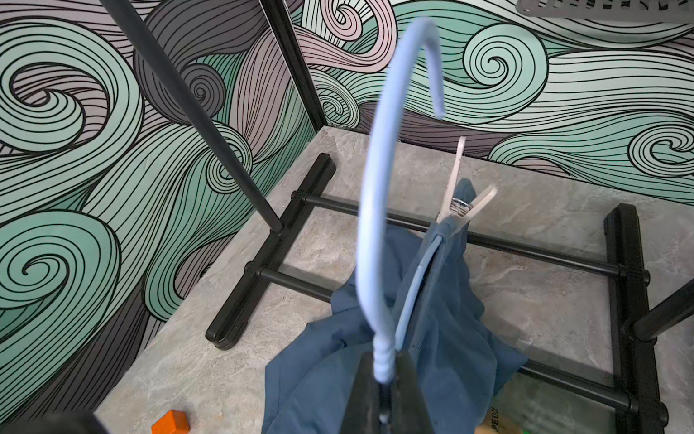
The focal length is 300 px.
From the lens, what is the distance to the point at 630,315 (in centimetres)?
37.0

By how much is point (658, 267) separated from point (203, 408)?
70.9 centimetres

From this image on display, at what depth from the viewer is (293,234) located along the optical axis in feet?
2.036

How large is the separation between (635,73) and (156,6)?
71.8cm

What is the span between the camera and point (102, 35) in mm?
442

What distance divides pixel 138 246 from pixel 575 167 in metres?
0.804

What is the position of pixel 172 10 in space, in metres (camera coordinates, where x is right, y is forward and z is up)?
(-0.275, 0.498, 0.308)

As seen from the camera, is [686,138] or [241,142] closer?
[686,138]

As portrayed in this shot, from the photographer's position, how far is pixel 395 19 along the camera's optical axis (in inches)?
20.40

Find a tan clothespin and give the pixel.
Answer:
[460,202]

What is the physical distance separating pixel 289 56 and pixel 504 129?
484mm

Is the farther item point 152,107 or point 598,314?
point 152,107

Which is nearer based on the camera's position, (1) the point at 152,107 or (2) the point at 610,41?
(2) the point at 610,41

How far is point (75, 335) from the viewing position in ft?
1.796

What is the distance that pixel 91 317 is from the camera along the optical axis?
1.825 ft

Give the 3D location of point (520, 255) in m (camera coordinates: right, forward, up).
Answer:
(0.289, 0.483, -0.059)

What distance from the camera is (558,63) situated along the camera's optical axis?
0.428 metres

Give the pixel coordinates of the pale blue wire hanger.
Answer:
[374,205]

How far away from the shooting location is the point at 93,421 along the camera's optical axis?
0.116 meters
